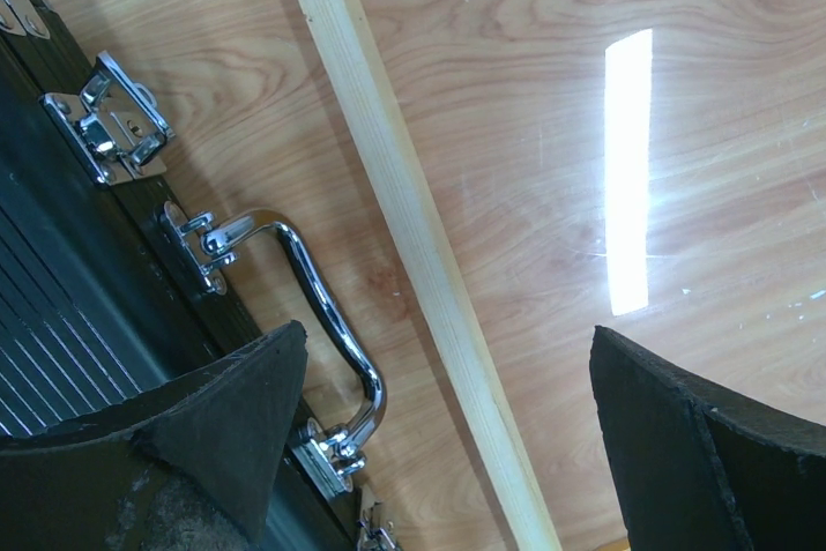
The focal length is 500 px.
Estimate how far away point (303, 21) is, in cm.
18.5
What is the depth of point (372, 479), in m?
0.240
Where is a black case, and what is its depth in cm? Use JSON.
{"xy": [82, 320], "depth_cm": 13.9}
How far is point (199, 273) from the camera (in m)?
0.169
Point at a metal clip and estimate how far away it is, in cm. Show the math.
Position in the image: (119, 132)
Opposite edges: (86, 83), (149, 176)
Size in the image = sqrt((149 - 86)**2 + (176 - 83)**2) = 112 px
True size ~ 3.3 cm
Depth = focal length * true size / size in the image = 500 * 3.3 / 112 = 14.7 cm
